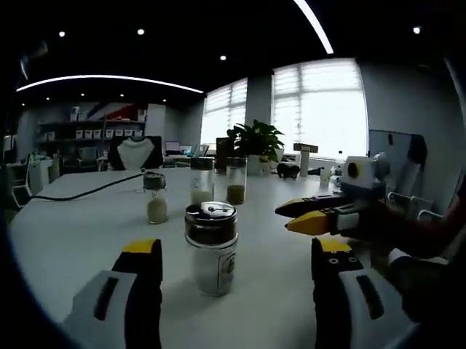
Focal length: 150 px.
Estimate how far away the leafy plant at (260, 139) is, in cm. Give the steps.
Real size ≈ 37.4 cm
Edges: (228, 135), (281, 142)
Size in pixels = √((281 − 228)² + (142 − 135)²) = 53 px
Distance = focal length × real size ÷ size in pixels = 150 × 37.4 ÷ 53 = 105.8 cm
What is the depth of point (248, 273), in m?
0.152
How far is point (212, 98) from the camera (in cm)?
393.4
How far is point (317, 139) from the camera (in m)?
2.139
